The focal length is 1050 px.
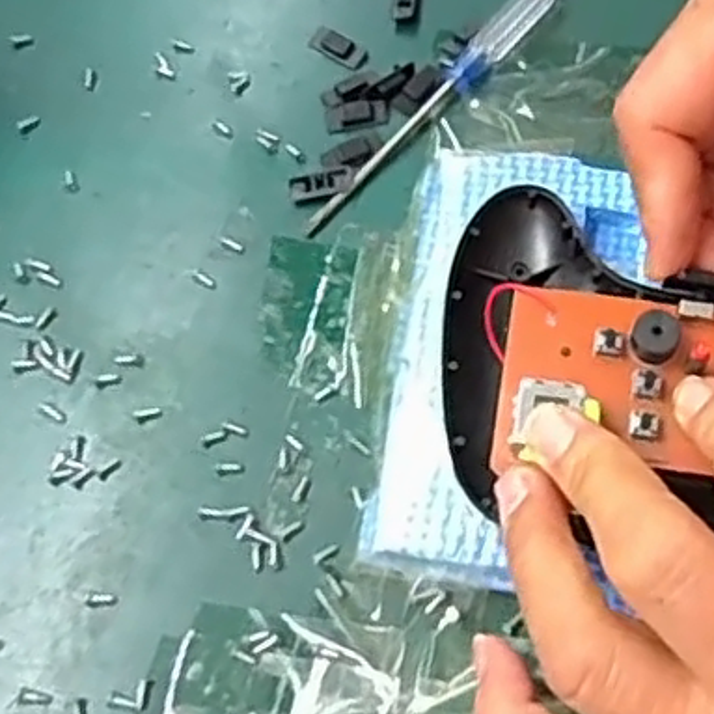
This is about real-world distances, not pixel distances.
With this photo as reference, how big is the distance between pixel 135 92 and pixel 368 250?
9.9 centimetres

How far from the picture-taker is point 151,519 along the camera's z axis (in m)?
0.292

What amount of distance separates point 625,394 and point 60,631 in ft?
0.492

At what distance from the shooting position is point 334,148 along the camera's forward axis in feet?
1.068

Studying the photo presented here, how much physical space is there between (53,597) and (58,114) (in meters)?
0.149

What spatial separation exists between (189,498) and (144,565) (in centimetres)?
1.9

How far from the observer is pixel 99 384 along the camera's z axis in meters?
0.307

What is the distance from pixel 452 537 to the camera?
26.4 centimetres

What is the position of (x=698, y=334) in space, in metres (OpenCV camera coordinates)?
(0.085, -0.005, 0.256)

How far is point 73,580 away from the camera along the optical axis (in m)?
0.288

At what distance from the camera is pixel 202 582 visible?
0.285 metres

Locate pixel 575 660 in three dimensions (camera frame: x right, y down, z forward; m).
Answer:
(0.041, 0.056, 0.204)

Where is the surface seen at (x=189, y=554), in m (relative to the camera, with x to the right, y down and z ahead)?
(-0.041, 0.049, 0.288)

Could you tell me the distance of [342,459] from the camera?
0.291m

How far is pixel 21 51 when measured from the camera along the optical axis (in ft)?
1.169

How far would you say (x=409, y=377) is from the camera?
0.280m

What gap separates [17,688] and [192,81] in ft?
0.595

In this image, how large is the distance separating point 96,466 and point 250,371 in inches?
1.81
